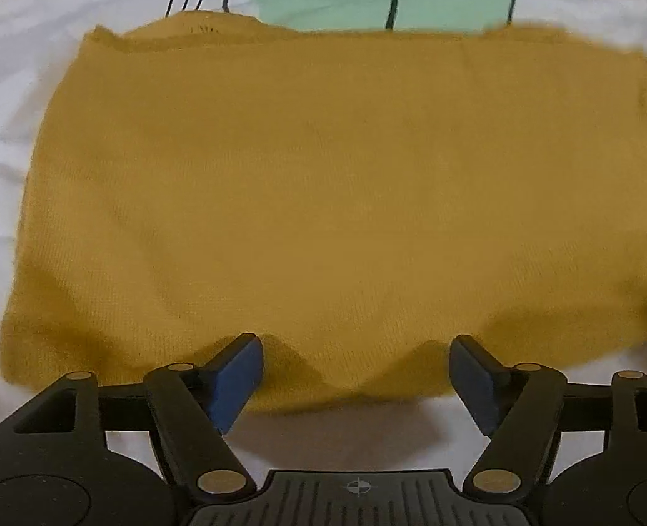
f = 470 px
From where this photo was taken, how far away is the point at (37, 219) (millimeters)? About 169 mm from the camera.
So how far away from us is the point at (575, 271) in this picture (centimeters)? About 17.3 cm from the camera.
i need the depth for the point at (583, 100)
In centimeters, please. Approximately 23.9 cm.
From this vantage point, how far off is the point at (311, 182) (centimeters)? Somewhere near 19.0 cm.
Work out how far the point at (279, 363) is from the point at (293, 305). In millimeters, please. About 22 mm apart.
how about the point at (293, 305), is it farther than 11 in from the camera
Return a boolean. false
